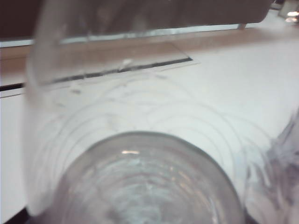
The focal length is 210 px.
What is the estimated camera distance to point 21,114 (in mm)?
277

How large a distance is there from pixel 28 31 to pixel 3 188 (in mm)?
310

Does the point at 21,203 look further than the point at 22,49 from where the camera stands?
No

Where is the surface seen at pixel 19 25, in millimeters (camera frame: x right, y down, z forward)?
(-240, -157, 381)

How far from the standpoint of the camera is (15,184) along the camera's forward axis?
20.4cm

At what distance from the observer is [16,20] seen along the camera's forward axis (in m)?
0.372

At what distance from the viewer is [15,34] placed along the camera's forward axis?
388mm

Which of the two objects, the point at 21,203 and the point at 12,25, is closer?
the point at 21,203

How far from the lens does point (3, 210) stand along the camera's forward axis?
0.602ft

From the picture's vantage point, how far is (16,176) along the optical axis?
21.0cm

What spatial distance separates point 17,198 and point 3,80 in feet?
0.695

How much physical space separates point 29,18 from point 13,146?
0.857 feet

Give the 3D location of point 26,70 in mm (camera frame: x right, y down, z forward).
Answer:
(-211, -69, 352)

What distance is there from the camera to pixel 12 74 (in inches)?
13.38

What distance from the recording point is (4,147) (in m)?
0.233

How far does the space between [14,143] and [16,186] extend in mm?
58
